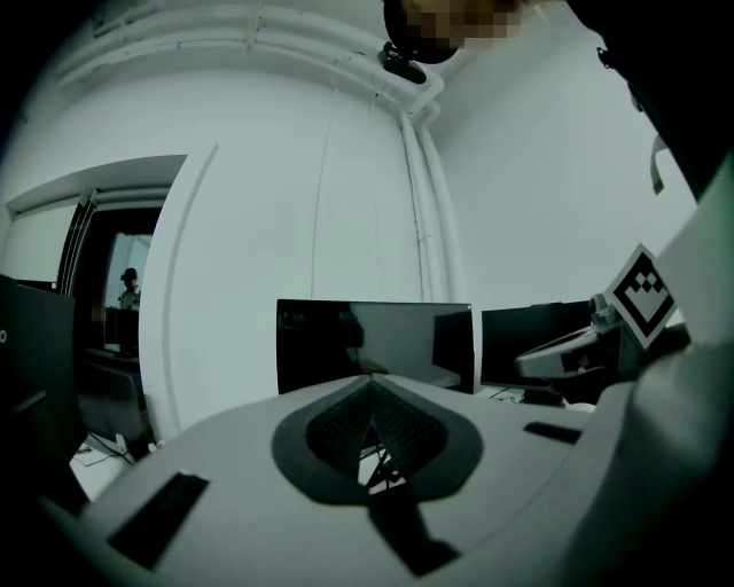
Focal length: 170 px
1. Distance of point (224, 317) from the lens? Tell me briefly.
16.8 in or so.
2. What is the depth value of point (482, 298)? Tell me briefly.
Approximately 36.5 in.
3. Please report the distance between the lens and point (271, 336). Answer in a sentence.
I'd say 19.2 in.
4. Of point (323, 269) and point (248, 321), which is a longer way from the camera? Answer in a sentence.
Point (323, 269) is the farther one.
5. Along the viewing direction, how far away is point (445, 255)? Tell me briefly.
36.8 in, roughly.
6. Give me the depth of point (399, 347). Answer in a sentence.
It's roughly 17.0 in from the lens.
